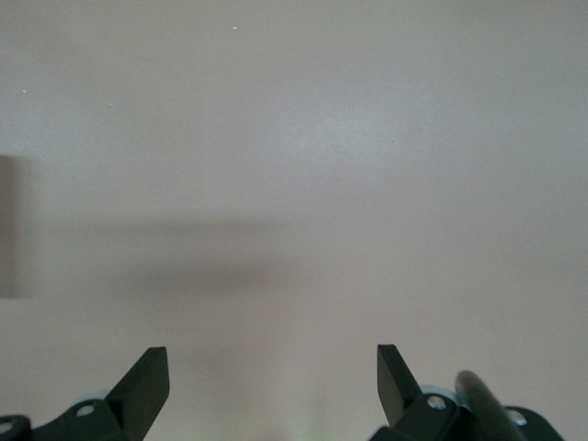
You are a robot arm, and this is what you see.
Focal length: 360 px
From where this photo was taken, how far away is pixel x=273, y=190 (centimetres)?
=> 61.8 centimetres from the camera.
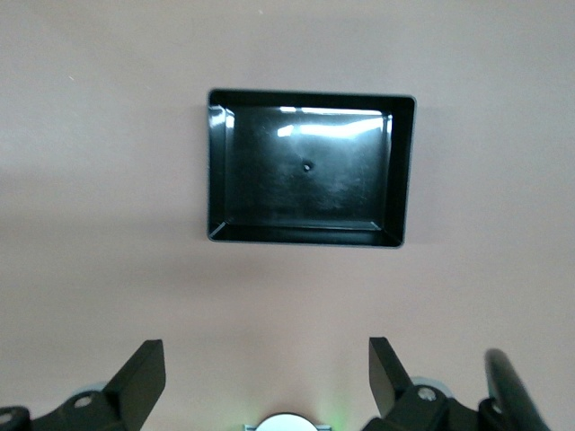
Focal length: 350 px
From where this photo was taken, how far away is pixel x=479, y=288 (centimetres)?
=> 67.1 centimetres from the camera.
